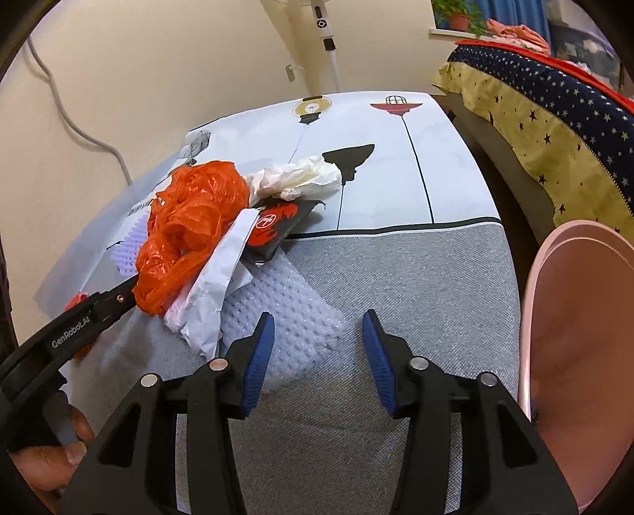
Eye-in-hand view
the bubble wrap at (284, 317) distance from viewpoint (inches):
5.2
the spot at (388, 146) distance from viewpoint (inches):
8.8
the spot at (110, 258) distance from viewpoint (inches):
9.7
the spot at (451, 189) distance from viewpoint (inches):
6.4
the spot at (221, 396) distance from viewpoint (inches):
2.5
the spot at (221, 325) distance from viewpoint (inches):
5.0
